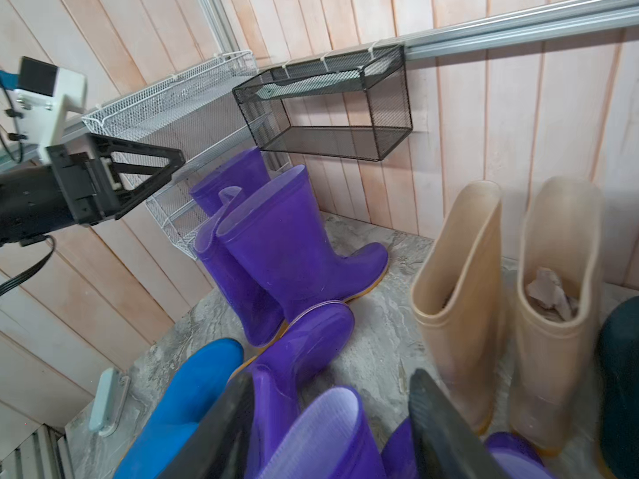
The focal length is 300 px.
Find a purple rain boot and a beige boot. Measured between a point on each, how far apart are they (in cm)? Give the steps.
Purple rain boot: at (272, 231), depth ≈ 45.4 cm
Beige boot: at (561, 231), depth ≈ 28.5 cm
Offset in the image plane ≈ 31.3 cm
Depth offset = 45.4 - 28.5 = 16.9 cm
Total distance = √(offset in the image plane² + depth offset²) = √(31.3² + 16.9²) = 35.6 cm
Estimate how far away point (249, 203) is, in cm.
44.7
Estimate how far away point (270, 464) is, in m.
0.184
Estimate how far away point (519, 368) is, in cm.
27.3
